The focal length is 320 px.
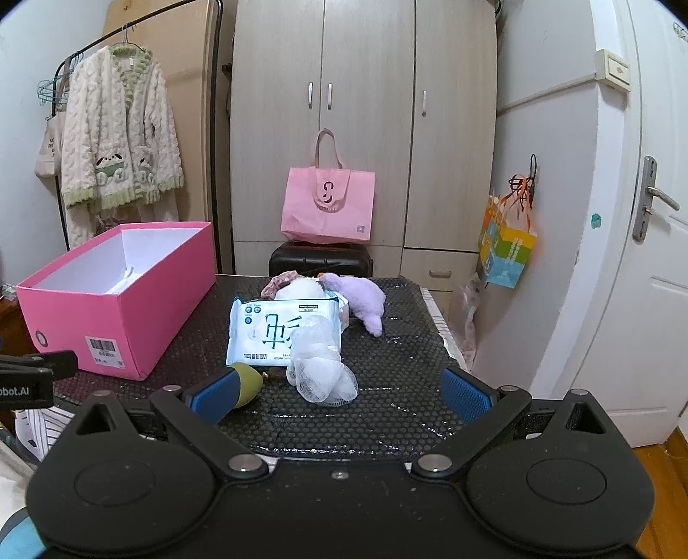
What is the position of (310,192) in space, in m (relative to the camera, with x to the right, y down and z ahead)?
(-0.100, -0.374, 1.085)

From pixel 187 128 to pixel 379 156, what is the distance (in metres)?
0.83

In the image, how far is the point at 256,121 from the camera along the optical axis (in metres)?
1.05

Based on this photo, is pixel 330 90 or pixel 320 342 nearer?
pixel 320 342

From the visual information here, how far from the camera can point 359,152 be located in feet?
3.62

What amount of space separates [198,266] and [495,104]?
1.22 metres

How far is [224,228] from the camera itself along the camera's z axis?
1.34 meters

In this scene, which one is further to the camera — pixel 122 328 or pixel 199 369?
pixel 199 369

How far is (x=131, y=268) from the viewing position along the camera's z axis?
1.738 feet

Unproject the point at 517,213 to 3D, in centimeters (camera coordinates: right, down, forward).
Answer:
(54.5, -26.4, 85.0)

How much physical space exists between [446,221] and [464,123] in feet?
1.34

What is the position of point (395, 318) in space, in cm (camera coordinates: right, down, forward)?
(8.2, 2.8, 46.6)

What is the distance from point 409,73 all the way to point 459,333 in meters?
1.07

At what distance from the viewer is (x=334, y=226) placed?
108.3cm

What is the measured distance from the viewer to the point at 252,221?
4.012ft

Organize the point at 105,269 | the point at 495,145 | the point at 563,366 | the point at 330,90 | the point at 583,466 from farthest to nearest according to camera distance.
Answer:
the point at 495,145 → the point at 330,90 → the point at 563,366 → the point at 105,269 → the point at 583,466

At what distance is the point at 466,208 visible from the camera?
1.19 metres

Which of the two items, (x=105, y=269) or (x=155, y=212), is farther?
(x=155, y=212)

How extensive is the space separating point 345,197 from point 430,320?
0.73 metres

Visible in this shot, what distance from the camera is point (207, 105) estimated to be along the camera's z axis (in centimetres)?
112.2

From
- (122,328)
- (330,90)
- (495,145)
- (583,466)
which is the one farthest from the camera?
(495,145)

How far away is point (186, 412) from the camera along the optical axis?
0.239 feet

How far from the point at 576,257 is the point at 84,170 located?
1426mm
